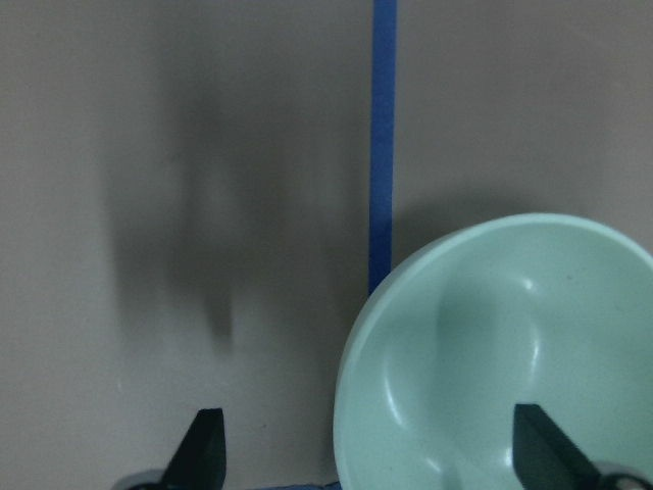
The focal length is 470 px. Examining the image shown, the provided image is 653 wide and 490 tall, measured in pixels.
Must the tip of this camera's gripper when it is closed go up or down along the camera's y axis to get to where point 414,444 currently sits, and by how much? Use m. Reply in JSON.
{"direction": "down", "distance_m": 0.028}

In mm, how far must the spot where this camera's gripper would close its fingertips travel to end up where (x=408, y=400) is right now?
51

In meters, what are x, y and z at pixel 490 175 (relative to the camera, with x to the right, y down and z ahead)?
(0.071, -0.032, 0.209)

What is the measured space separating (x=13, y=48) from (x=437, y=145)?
16.7 centimetres

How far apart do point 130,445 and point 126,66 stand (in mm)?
154

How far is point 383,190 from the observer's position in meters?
0.201

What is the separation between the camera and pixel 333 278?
7.99 inches

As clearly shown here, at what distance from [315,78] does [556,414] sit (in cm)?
17.8

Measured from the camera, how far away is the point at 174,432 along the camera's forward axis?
0.661 feet

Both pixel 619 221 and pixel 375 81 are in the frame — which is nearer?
pixel 375 81

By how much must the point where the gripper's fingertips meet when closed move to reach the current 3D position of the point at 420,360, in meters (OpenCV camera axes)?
(0.027, -0.008, 0.046)

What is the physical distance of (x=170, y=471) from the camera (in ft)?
0.365

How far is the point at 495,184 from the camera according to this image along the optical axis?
0.210m

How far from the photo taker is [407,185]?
0.666 ft

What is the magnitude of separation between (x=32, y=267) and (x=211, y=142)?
8.5cm

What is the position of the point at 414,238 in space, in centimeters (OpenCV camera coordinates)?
(3.7, -0.4, 20.7)

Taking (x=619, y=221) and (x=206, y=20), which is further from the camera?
(x=619, y=221)

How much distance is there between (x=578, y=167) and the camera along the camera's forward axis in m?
0.216

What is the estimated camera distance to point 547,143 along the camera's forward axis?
0.211 m

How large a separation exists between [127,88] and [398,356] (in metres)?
0.153

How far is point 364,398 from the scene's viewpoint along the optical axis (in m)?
0.191

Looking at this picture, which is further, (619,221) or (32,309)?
(619,221)

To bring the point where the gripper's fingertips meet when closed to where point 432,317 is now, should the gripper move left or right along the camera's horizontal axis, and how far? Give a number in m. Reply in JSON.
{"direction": "right", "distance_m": 0.032}

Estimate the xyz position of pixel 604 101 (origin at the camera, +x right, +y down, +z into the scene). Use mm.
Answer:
(125, -66, 214)

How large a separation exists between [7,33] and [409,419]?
219mm
